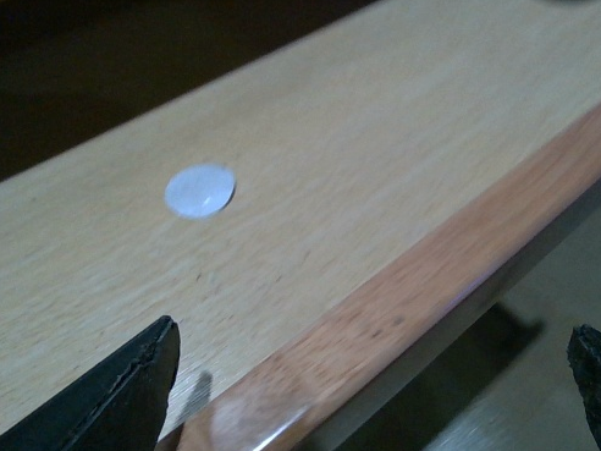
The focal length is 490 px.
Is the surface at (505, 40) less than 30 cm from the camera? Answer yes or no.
Yes.

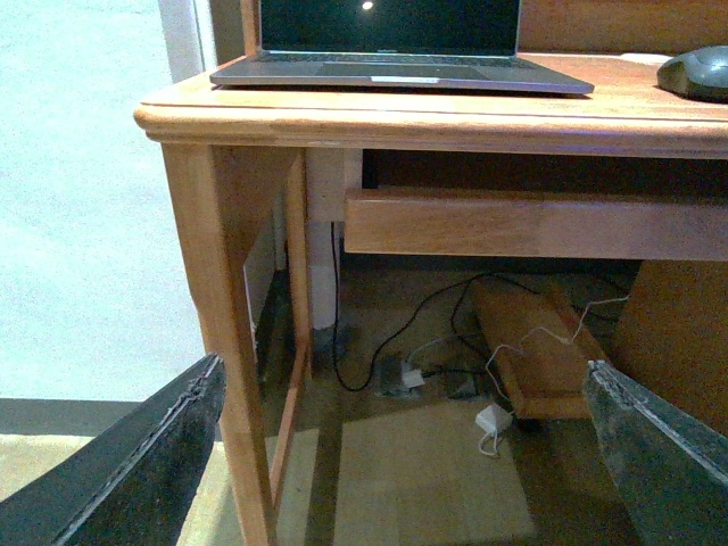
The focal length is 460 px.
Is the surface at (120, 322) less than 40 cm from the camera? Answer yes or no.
No.

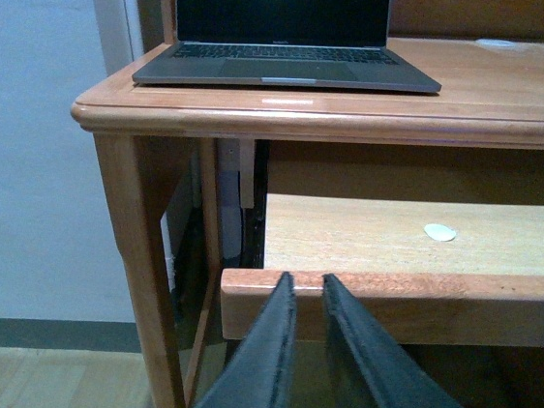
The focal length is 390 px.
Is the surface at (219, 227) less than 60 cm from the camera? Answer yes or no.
No.

